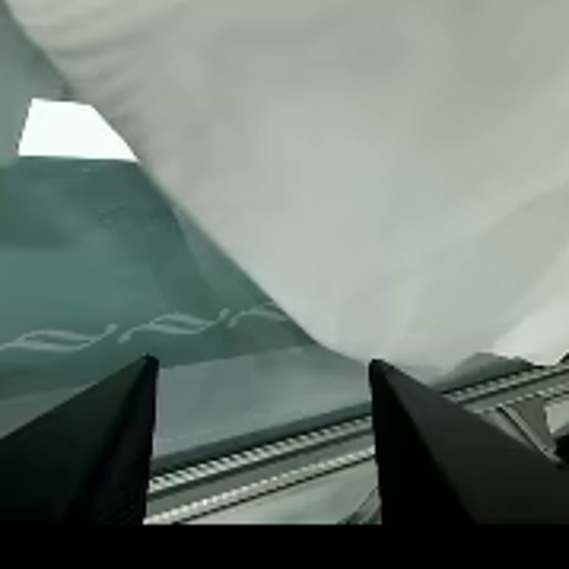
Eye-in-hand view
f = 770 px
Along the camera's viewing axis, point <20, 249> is 174 mm out.
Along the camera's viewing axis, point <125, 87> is 156 mm out.
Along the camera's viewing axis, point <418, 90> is 208 mm out.
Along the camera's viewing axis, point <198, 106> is 170 mm out.
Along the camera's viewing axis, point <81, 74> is 149 mm out.
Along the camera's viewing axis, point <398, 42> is 190 mm out.
